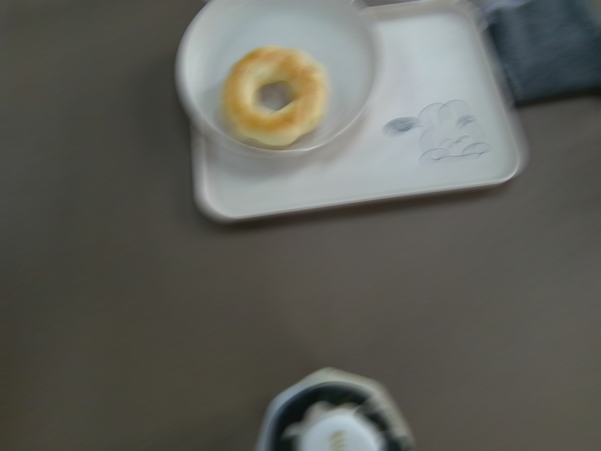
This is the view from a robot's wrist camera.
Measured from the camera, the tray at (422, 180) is 0.409 m away.
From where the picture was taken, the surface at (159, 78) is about 0.463 m away.
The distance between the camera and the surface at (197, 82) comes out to 0.439 m.
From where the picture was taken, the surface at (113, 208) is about 0.415 m away.
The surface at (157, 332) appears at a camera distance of 0.374 m.
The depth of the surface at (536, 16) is 0.459 m.
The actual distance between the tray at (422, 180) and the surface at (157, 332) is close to 0.276 m.
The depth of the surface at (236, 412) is 0.350 m.
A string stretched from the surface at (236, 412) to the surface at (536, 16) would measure 0.491 m.
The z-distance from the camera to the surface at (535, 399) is 0.343 m.
